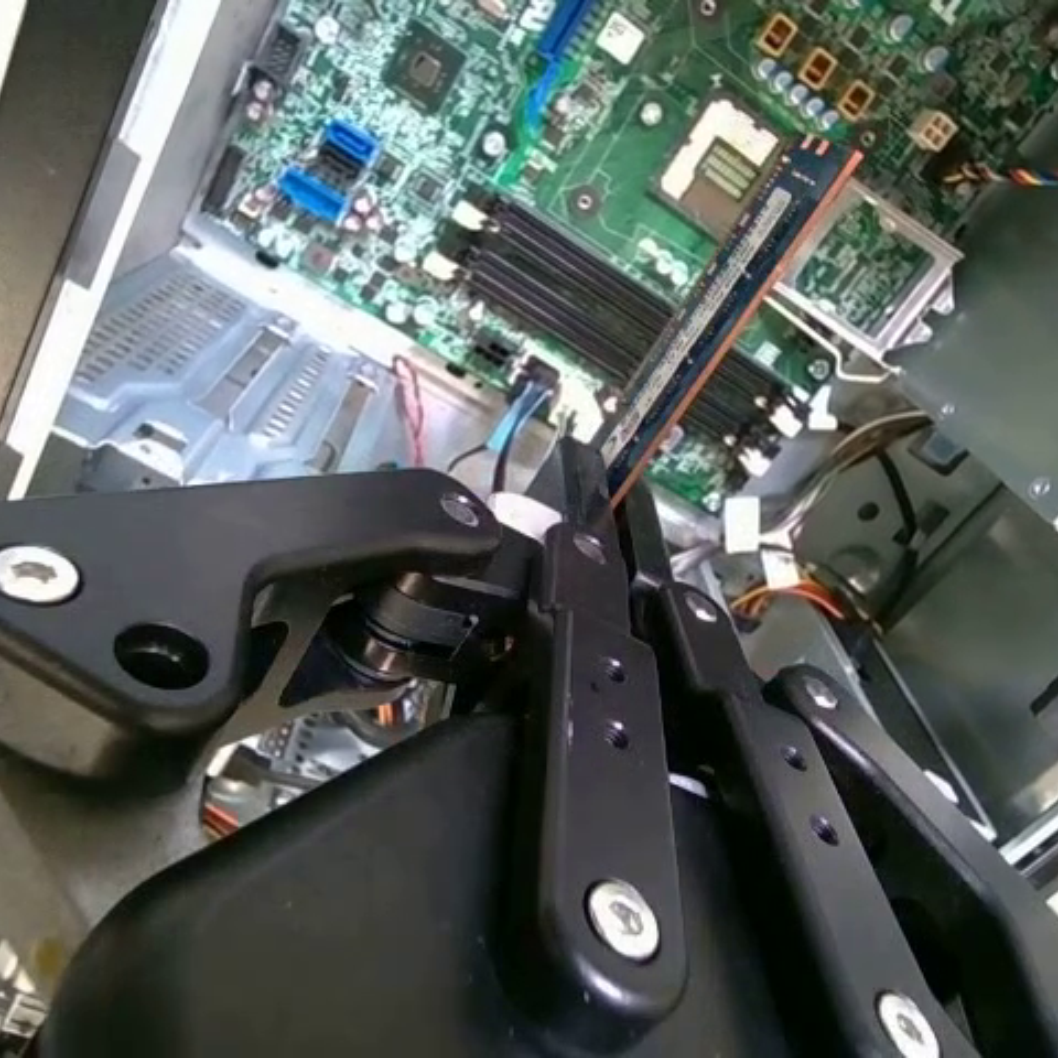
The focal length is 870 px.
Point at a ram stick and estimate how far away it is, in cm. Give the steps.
Position in the image: (772, 230)
Edges: (609, 466), (834, 145)
Span in the image = sqrt((834 - 609)^2 + (466 - 145)^2) = 392 px
True span ≈ 6.0 cm
Distance from the camera = focal length * true span / span in the image = 870 * 6.0 / 392 = 13.3 cm
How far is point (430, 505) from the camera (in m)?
0.11
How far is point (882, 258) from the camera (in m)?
0.34
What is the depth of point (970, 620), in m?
0.39
